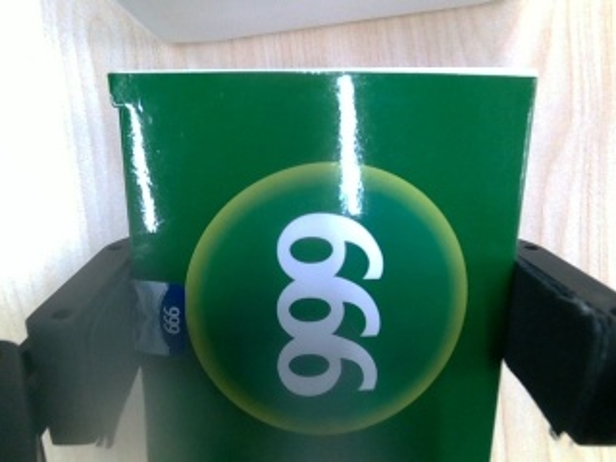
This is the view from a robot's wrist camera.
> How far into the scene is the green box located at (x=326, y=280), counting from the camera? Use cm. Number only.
8.0
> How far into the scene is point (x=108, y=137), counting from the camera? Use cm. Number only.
17.1
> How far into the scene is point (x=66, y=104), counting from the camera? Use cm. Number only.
16.9
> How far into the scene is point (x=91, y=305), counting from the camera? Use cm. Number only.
6.7
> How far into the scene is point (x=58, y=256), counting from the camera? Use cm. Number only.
17.9
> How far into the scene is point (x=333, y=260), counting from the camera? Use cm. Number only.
7.9
